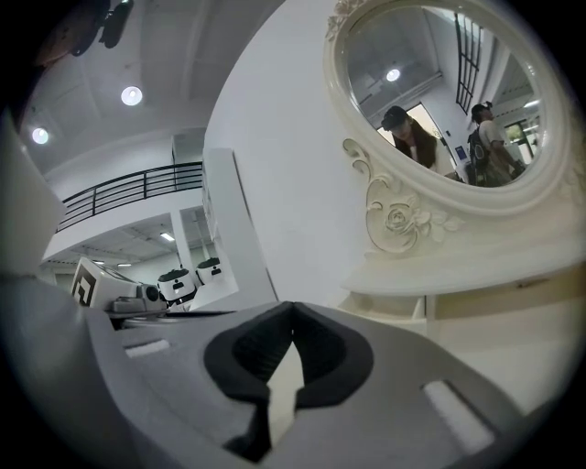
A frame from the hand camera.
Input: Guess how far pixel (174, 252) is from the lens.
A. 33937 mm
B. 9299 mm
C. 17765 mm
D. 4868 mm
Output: D
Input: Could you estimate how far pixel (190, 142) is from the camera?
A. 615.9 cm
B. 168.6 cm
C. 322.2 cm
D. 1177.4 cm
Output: C
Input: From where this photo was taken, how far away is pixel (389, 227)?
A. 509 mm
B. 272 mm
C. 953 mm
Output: B
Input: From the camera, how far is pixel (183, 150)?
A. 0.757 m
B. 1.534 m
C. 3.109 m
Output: C
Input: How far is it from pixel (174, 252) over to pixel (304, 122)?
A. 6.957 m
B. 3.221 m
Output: A
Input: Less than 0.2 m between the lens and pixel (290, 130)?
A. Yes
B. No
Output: B
